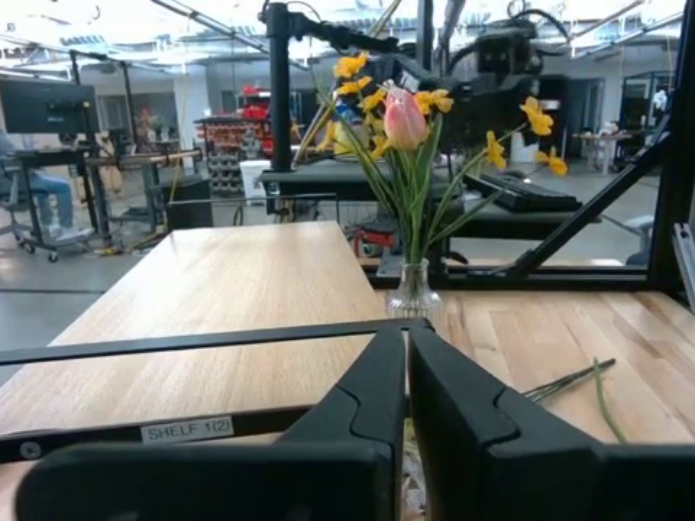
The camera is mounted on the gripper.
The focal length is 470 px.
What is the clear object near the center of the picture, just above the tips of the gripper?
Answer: a glass vase
the shelf @ 216,319 further from lens than the spot at 106,431
Return a boolean.
Answer: True
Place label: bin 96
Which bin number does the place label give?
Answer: bin 96
Say whether the spot at 362,374 sits closer to the lens than the spot at 112,371 does. Return a boolean.
Answer: True
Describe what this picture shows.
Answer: A black gripper is in front of light wooden surfaces with flowers standing on them, in a large workshop-like room full of equipment.
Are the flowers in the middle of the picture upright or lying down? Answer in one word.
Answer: Upright
